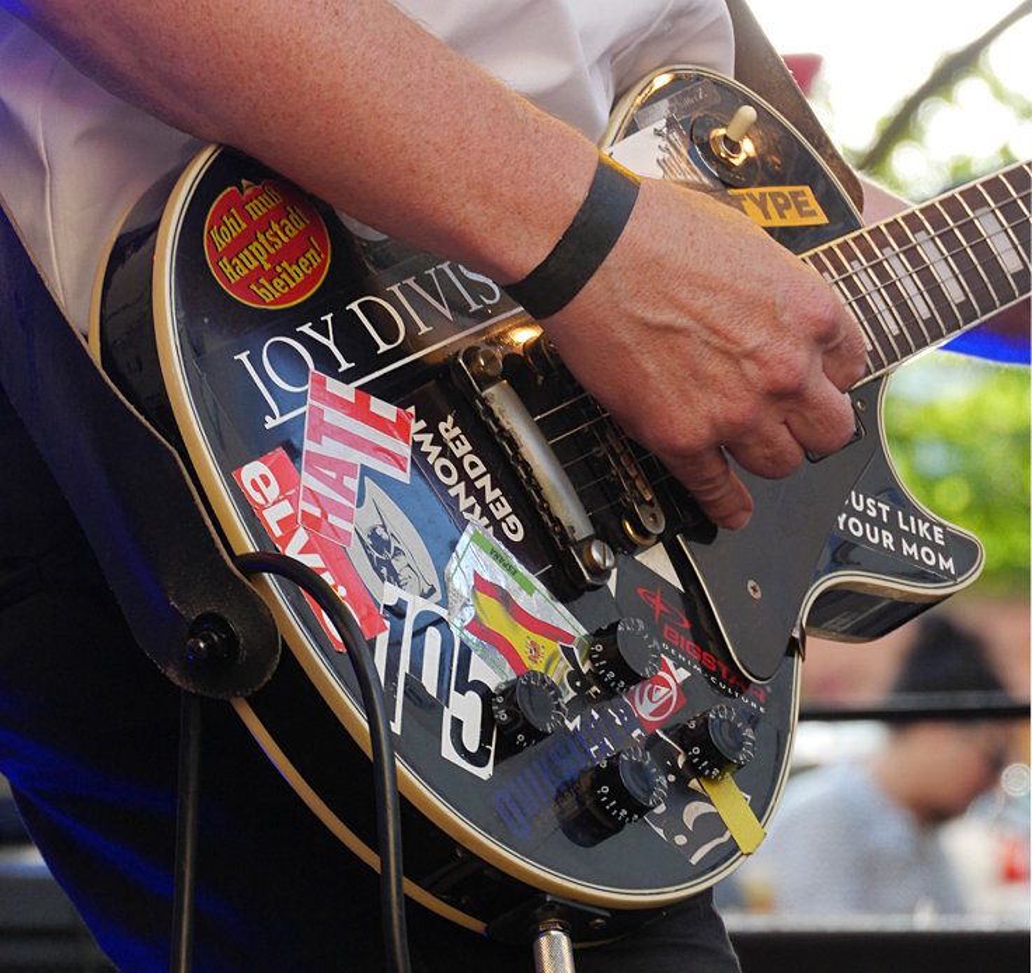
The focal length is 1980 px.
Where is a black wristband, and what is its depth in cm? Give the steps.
Pixel: (581, 243)
Opposite edges: (530, 314), (630, 171)
Size in the image = sqrt((630 - 530)^2 + (314 - 171)^2) = 174 px
Physical size ≈ 7.5 cm
Depth = focal length * physical size / size in the image = 1980 * 7.5 / 174 = 85.3 cm
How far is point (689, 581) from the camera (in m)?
0.944
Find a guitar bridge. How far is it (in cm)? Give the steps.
Pixel: (564, 454)
Opposite edges: (491, 345), (626, 547)
Size in the image = sqrt((626 - 491)^2 + (547 - 345)^2) = 243 px
Physical size ≈ 11.2 cm
Depth = focal length * physical size / size in the image = 1980 * 11.2 / 243 = 91.3 cm
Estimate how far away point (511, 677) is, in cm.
83.5
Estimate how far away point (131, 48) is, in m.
0.774
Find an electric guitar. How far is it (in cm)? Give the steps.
Pixel: (540, 511)
Opposite edges: (91, 335), (870, 637)
Size in the image = sqrt((870 - 91)^2 + (637 - 335)^2) = 835 px
Physical size ≈ 36.5 cm
Depth = focal length * physical size / size in the image = 1980 * 36.5 / 835 = 86.6 cm
